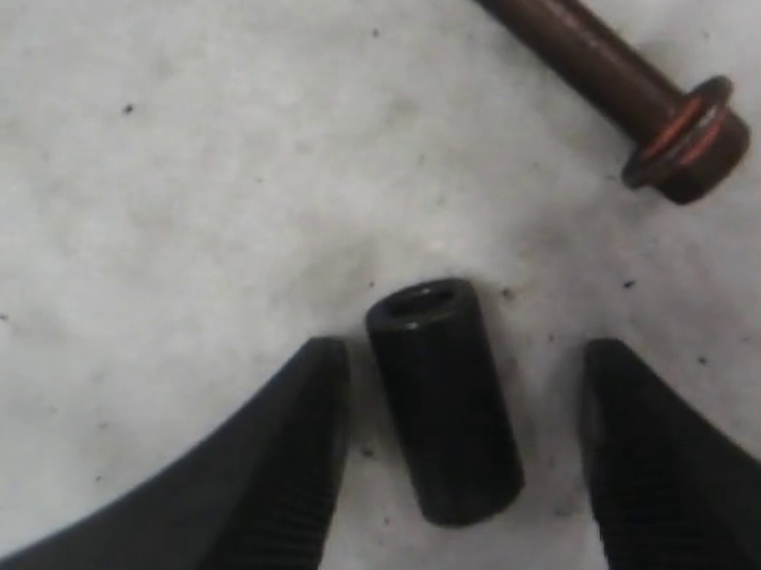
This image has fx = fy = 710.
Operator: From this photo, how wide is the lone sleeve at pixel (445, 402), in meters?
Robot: Close to 0.018 m.
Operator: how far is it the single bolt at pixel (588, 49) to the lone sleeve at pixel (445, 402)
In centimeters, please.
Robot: Looks like 5.7 cm.
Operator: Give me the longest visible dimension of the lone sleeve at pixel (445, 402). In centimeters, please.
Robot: It measures roughly 3.8 cm.
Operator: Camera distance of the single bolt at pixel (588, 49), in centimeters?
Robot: It's 10.3 cm away.
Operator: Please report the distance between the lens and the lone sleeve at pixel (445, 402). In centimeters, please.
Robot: Depth: 11.0 cm.
